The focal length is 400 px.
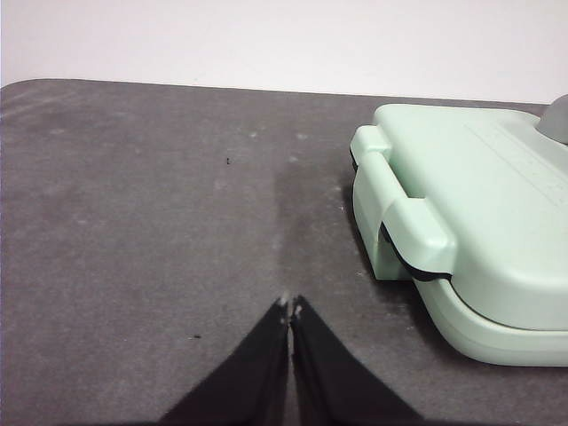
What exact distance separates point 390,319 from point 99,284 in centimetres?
20.2

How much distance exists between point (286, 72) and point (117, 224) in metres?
0.45

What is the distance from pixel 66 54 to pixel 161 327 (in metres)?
0.58

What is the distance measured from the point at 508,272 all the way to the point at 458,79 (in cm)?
61.4

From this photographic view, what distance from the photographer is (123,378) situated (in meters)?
0.22

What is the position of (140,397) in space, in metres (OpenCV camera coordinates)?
(-0.080, 0.098, 0.216)

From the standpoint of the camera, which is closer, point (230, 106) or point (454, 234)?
point (454, 234)

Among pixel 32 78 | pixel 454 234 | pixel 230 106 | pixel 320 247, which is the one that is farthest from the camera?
pixel 32 78

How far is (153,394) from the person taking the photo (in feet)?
0.71

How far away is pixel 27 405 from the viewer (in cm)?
20.7

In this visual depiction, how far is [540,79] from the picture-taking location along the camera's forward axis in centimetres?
72.2

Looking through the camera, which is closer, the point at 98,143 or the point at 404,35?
the point at 98,143

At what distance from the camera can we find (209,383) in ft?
0.25

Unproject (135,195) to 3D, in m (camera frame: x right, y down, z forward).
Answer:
(-0.147, -0.017, 0.382)

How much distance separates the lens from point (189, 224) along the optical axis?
34.8 cm

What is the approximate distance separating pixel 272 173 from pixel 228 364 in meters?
0.36

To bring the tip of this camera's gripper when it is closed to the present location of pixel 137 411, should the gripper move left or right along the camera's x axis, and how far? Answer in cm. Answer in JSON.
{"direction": "left", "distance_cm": 8.0}

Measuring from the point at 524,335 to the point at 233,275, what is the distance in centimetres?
18.7

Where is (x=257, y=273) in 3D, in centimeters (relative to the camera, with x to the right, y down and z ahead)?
(-2.5, 4.6, 30.3)

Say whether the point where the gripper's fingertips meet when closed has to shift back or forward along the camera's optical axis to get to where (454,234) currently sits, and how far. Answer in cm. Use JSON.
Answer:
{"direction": "forward", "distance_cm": 9.9}

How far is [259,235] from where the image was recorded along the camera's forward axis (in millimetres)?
343

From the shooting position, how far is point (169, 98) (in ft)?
2.02

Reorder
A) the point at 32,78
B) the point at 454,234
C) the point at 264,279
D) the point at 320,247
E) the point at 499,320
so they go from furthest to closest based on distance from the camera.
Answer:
the point at 32,78 > the point at 320,247 > the point at 264,279 > the point at 454,234 > the point at 499,320

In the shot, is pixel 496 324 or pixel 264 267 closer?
pixel 496 324

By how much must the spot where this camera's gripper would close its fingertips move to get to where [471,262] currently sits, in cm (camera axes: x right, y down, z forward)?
(9.2, -0.5, 8.4)

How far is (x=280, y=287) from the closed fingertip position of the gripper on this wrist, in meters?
0.17

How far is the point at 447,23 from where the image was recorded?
2.174ft
